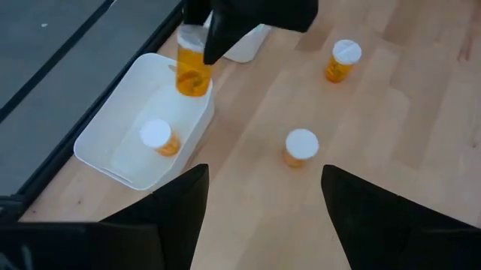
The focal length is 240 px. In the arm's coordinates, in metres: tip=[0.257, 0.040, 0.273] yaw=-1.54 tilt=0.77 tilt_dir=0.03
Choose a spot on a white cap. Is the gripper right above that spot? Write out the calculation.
White cap: at (192, 36)
Where the gripper would land: (250, 226)
Offset right in the image ~ -0.064 m
Offset up in the image ~ 0.172 m
Image right, in the arm's axes = (cos(yaw), sin(yaw)) = (cos(-1.54), sin(-1.54)) = (0.031, -1.000)
Image up, in the arm's axes = (-sin(yaw), cos(yaw)) = (1.000, 0.031)
Move = offset right * image right + offset up * image up = -0.064 * (0.031, -1.000) + 0.172 * (1.000, 0.031) = (0.170, 0.069) m
Goal = tip + move = (0.257, 0.040) + (0.170, 0.069) = (0.427, 0.109) m
Distance to move = sqrt(0.170**2 + 0.069**2) = 0.183 m
Lined up (within 0.02 m)? 0.183 >= 0.02, so no
